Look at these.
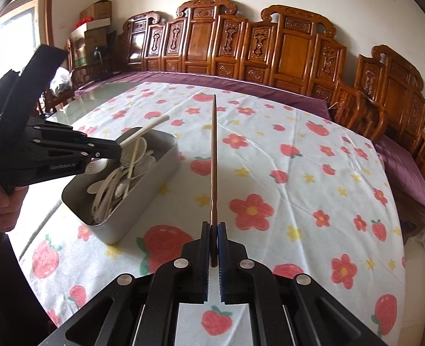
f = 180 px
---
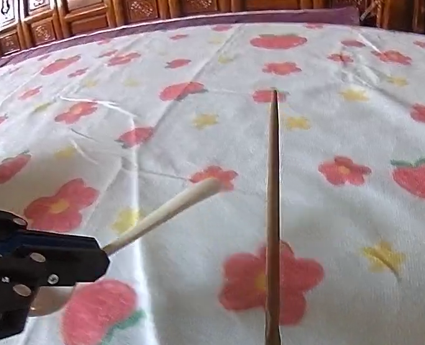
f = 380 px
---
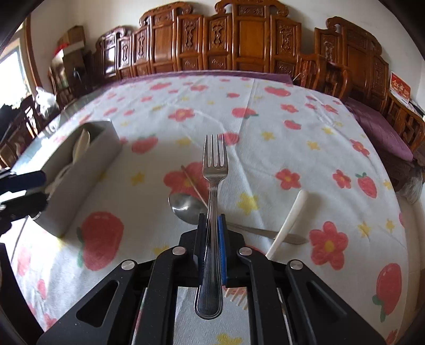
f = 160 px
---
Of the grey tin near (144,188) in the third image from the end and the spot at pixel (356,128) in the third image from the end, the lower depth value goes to the grey tin near (144,188) in the third image from the end.
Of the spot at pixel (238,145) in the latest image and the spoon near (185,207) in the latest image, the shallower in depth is the spoon near (185,207) in the latest image.
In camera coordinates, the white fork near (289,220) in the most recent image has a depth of 158 millimeters.
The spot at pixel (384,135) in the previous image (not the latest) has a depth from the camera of 299 millimeters.
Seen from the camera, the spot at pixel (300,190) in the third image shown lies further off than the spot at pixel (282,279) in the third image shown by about 118 millimeters.
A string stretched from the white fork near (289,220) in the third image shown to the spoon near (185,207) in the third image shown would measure 111 millimeters.
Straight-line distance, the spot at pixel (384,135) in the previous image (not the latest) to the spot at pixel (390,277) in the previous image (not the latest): 152 millimeters.
